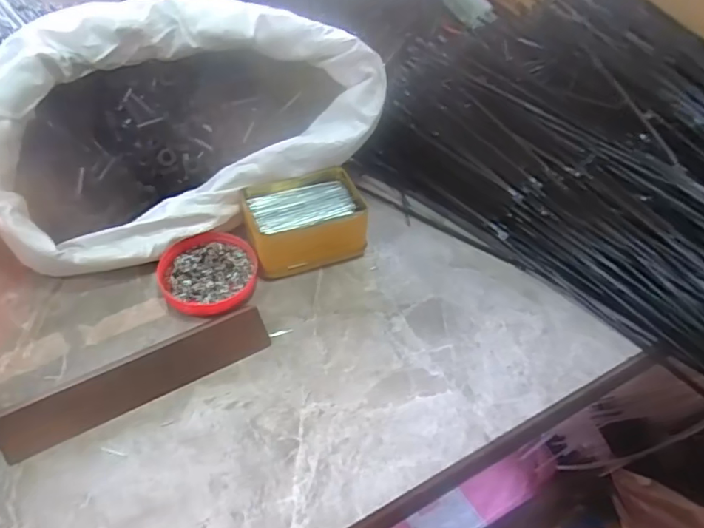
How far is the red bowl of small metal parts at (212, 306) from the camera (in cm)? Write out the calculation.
Opposite edges: (155, 274), (258, 274)
Actual span ≈ 9.8 cm
Apparent span = 258 - 155 = 103 px
Focal length ≈ 540 px
Distance = focal length × actual span / apparent span = 540 × 9.8 / 103 = 51.4 cm
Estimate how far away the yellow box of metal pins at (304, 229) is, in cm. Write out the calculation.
Opposite edges: (248, 236), (367, 207)
Actual span ≈ 12.2 cm
Apparent span = √((367 - 248)² + (236 - 207)²) = 122 px
Distance = focal length × actual span / apparent span = 540 × 12.2 / 122 = 54.0 cm
